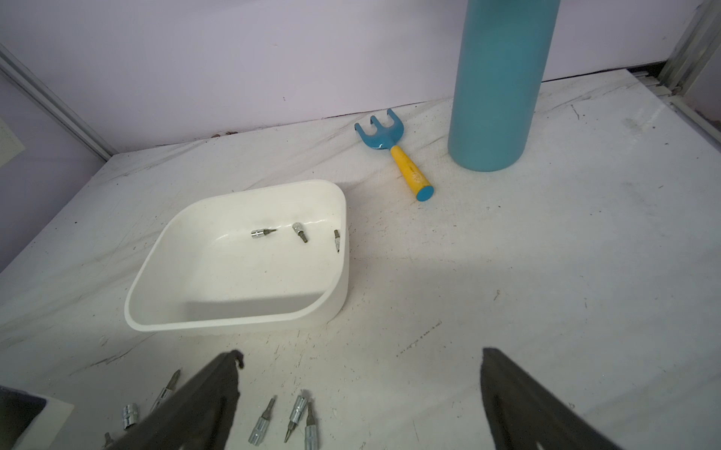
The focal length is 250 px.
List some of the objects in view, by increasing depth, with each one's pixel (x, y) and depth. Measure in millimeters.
1. silver screwdriver bit: [256, 437]; 223 mm
2. silver screwdriver bit: [300, 403]; 231 mm
3. teal cylindrical bottle: [506, 44]; 239 mm
4. white plastic tray: [276, 257]; 340 mm

